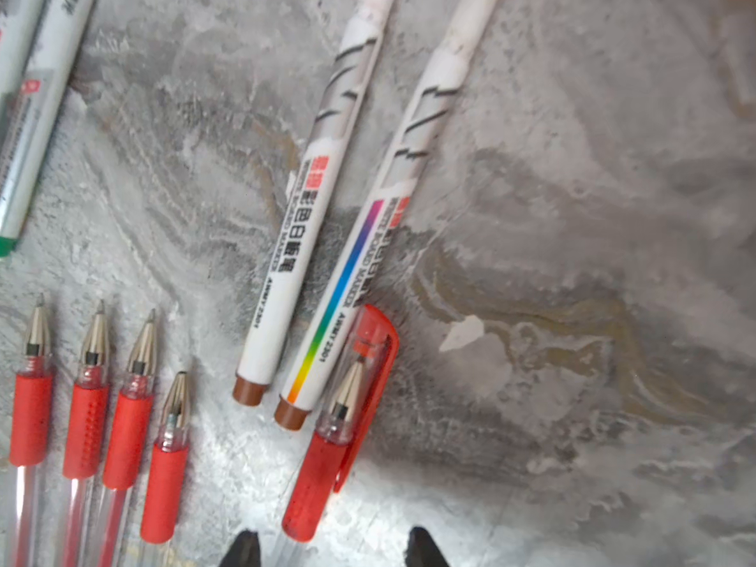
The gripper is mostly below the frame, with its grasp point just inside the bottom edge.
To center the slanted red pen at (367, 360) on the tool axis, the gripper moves 7mm right and 26mm up.
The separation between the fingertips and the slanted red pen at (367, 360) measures 44mm.
